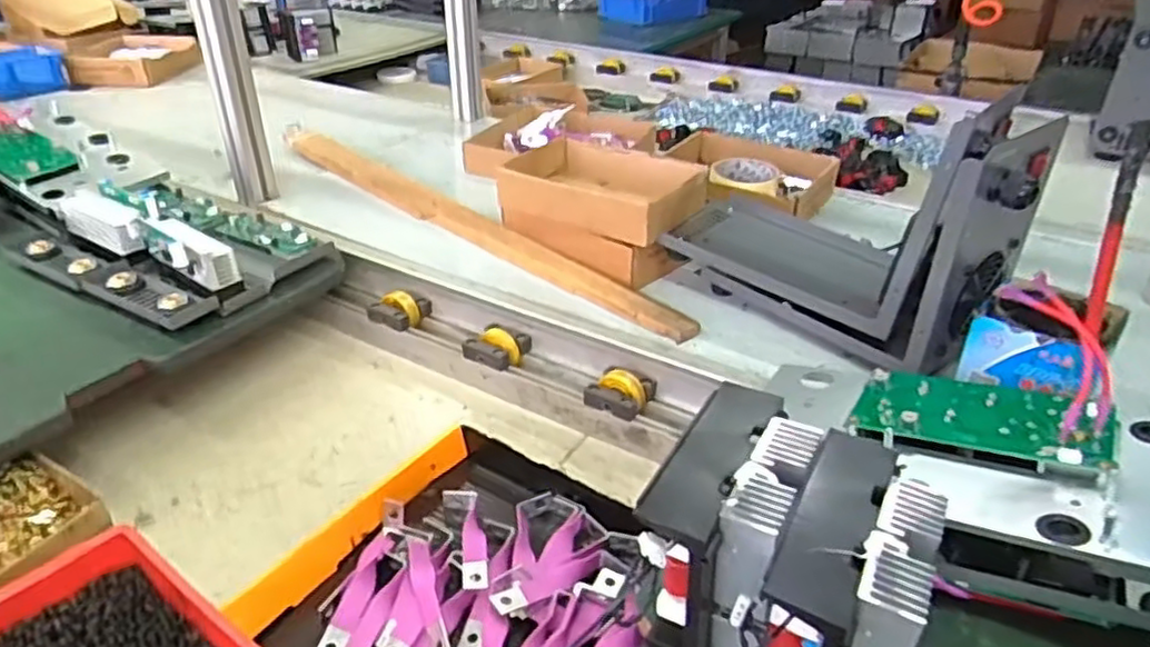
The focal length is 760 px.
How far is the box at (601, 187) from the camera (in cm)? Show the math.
Opposite edges: (498, 168), (700, 208)
Real size ≈ 24.2 cm
Size in the image = sqrt((700 - 498)^2 + (208 - 168)^2) = 206 px
Distance from the camera = focal length * real size / size in the image = 760 * 24.2 / 206 = 89.3 cm
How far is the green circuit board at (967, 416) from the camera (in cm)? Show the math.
Opposite edges: (858, 397), (1118, 441)
Real size ≈ 18.1 cm
Size in the image = sqrt((1118 - 858)^2 + (441 - 397)^2) = 264 px
Distance from the camera = focal length * real size / size in the image = 760 * 18.1 / 264 = 52.1 cm
